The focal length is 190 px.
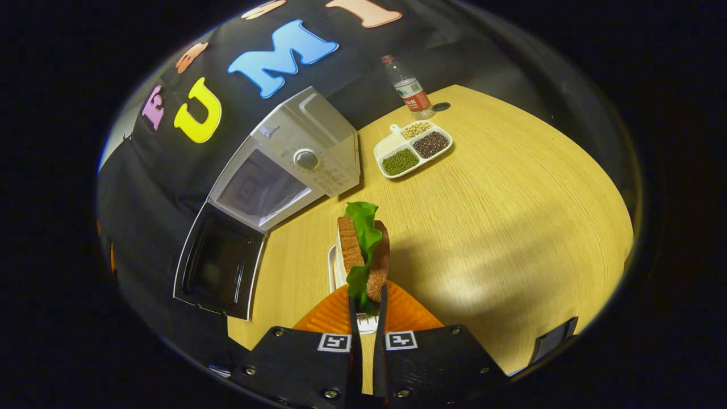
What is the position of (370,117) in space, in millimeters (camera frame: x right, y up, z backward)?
(16, 350, -550)

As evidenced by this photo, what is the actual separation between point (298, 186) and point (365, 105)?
14.71 inches

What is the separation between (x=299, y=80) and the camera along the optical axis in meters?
0.44

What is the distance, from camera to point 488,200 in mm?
214

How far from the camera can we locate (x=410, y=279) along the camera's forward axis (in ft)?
0.73

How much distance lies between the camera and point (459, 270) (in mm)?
191

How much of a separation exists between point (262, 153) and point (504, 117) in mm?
535

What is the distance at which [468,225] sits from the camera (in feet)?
0.71

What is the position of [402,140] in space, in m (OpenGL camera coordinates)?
(0.083, 0.168, -0.371)

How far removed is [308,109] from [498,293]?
0.46 meters

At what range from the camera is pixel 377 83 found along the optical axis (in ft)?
1.52

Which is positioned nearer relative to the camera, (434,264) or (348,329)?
(348,329)

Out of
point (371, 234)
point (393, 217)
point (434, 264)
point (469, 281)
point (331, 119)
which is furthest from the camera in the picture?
point (331, 119)

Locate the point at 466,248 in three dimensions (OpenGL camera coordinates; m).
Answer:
(0.129, -0.060, -0.202)

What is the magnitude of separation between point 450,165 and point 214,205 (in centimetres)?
60.4

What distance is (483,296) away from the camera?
154 millimetres

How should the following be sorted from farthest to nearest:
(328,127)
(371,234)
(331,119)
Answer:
(331,119) → (328,127) → (371,234)

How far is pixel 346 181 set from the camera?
369mm

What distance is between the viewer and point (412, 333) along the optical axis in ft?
0.22

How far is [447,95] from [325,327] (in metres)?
0.63

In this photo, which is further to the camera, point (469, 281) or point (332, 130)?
point (332, 130)

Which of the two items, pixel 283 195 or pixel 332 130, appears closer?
pixel 332 130

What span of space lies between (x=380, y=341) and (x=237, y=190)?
0.53m
